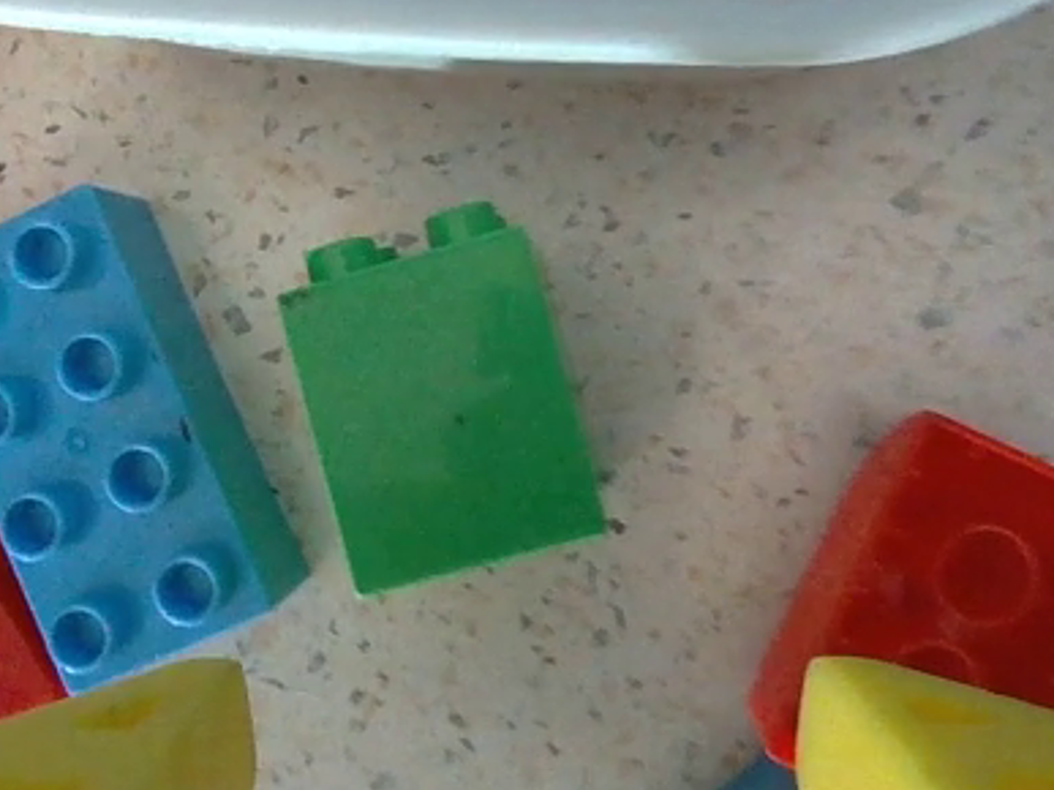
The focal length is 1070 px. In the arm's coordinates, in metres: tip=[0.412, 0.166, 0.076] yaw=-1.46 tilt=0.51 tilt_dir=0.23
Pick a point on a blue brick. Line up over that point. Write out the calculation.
Blue brick: at (96, 429)
Spot straight below the gripper: (550, 570)
Gap right in the picture ≈ -0.061 m
Gap up in the picture ≈ 0.022 m
Picture right, in the arm's axes = (cos(yaw), sin(yaw)) = (cos(-1.46), sin(-1.46)) = (0.111, -0.994)
Picture up, in the arm's axes = (-sin(yaw), cos(yaw)) = (0.994, 0.111)
Move = gap right * picture right + gap up * picture up = -0.061 * (0.111, -0.994) + 0.022 * (0.994, 0.111) = (0.015, 0.063) m
Goal = tip + move = (0.412, 0.166) + (0.015, 0.063) = (0.427, 0.229) m
Length of the move = sqrt(0.015^2 + 0.063^2) = 0.065 m
Already lined up (within 0.02 m)? 0.065 >= 0.02, so no
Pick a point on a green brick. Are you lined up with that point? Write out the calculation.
Green brick: at (445, 401)
Spot straight below the gripper: (550, 570)
Gap right in the picture ≈ -0.011 m
Gap up in the picture ≈ 0.026 m
Picture right, in the arm's axes = (cos(yaw), sin(yaw)) = (cos(-1.46), sin(-1.46)) = (0.111, -0.994)
Picture up, in the arm's axes = (-sin(yaw), cos(yaw)) = (0.994, 0.111)
Move = gap right * picture right + gap up * picture up = -0.011 * (0.111, -0.994) + 0.026 * (0.994, 0.111) = (0.025, 0.014) m
Goal = tip + move = (0.412, 0.166) + (0.025, 0.014) = (0.437, 0.180) m
Length of the move = sqrt(0.025^2 + 0.014^2) = 0.029 m
Lined up (within 0.02 m)? 0.029 >= 0.02, so no
